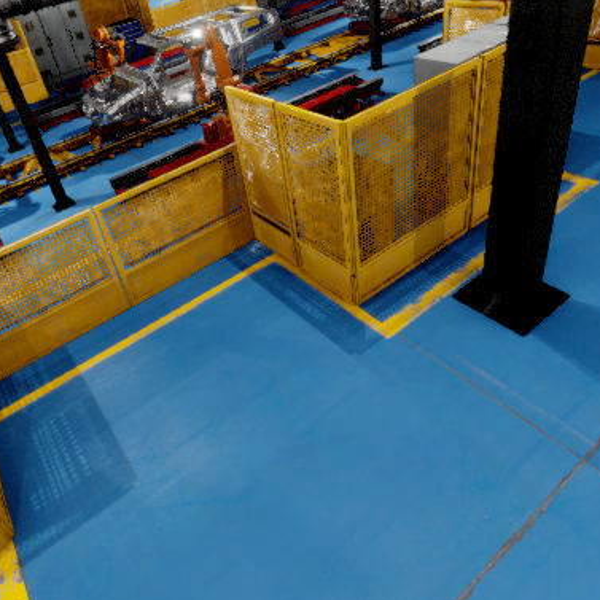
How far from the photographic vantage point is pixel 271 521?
14.3 ft

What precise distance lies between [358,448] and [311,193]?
258cm

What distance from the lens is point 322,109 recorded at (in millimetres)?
9736

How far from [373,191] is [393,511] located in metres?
2.90

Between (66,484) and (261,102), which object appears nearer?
(66,484)

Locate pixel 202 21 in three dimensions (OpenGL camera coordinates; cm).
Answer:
(-225, 645, -1081)

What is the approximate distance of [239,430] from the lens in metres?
4.97

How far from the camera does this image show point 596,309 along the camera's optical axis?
5.65 metres

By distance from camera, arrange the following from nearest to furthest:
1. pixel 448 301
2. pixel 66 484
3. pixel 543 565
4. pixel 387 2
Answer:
pixel 543 565
pixel 66 484
pixel 448 301
pixel 387 2

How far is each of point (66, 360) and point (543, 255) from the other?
5.30m

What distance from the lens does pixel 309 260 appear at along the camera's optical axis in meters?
6.34

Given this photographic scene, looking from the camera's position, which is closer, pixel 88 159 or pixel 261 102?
pixel 261 102

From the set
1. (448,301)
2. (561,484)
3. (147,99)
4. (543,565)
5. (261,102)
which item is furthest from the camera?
(147,99)

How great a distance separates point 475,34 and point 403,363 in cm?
407

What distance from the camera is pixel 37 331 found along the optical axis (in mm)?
5741

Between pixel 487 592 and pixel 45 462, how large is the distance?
3826mm

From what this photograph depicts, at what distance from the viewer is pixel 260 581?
404cm

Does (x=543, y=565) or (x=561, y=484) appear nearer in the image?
(x=543, y=565)

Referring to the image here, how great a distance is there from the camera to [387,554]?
4116 millimetres

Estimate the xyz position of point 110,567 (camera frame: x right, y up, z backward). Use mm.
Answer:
(-1510, -2054, -4177)

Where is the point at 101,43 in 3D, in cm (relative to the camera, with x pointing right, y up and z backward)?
(-475, 611, -1095)

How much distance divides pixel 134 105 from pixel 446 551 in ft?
31.1

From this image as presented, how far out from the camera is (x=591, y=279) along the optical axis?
19.6 feet
